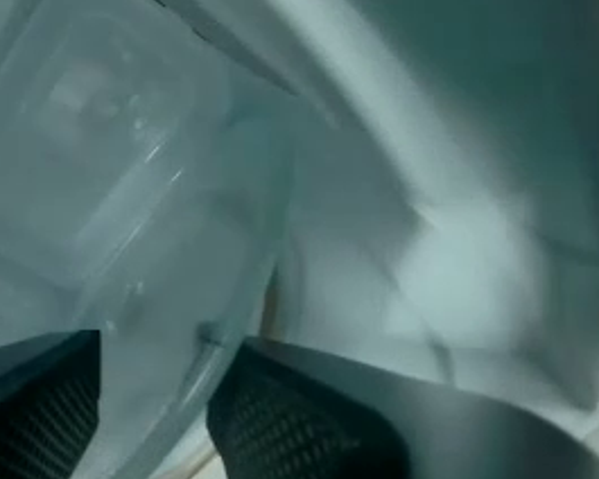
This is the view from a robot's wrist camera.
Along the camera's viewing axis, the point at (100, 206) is 25.7 cm out.
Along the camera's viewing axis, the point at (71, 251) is 26.5 cm out.
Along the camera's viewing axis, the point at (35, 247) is 24.8 cm out.
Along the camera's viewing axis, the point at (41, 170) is 21.6 cm out.
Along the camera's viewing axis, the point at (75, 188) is 23.9 cm out.
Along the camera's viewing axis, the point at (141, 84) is 22.0 cm out.
